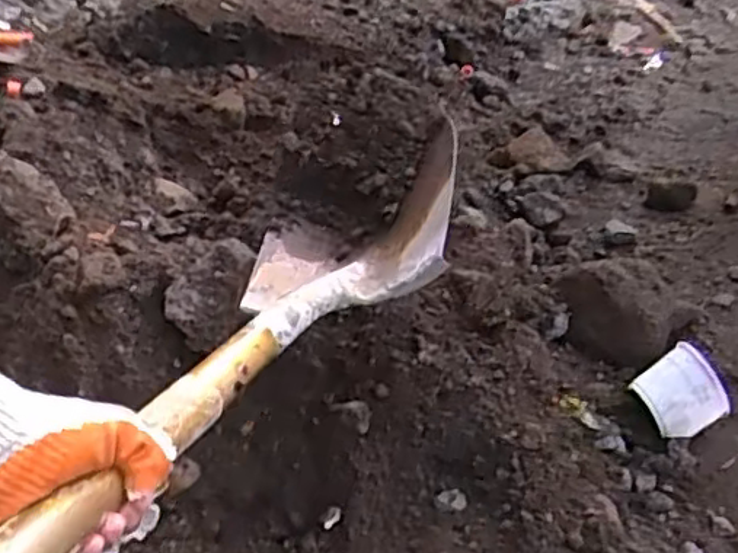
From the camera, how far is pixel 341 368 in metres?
0.932

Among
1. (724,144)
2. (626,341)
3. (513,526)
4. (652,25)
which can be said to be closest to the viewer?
(513,526)

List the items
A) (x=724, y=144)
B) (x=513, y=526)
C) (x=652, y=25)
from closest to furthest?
(x=513, y=526) → (x=724, y=144) → (x=652, y=25)

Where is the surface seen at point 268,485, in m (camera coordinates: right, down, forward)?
(-0.110, 0.228, 0.930)

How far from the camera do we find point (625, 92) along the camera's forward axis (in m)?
1.504

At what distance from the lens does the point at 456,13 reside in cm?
169.3

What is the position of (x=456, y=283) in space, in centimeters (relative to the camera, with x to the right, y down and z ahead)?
(10.3, 0.8, 100.8)

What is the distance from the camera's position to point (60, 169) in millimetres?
1043

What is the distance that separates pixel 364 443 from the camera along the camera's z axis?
926 millimetres

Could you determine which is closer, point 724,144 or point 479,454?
point 479,454

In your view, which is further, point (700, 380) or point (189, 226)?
point (189, 226)

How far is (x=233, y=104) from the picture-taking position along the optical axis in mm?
1264

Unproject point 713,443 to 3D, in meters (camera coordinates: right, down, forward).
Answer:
(0.404, 0.195, 0.995)

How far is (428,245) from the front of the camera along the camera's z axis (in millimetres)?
756

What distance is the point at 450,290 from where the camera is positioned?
1.003 m

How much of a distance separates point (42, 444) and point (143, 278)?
518mm

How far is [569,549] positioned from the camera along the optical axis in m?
0.869

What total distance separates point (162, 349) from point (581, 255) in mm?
643

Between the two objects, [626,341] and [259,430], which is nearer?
[259,430]

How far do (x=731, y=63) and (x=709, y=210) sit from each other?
44.1 cm

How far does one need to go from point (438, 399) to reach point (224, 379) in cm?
40.0

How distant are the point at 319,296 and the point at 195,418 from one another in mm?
206

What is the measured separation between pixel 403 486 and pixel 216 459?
206 millimetres
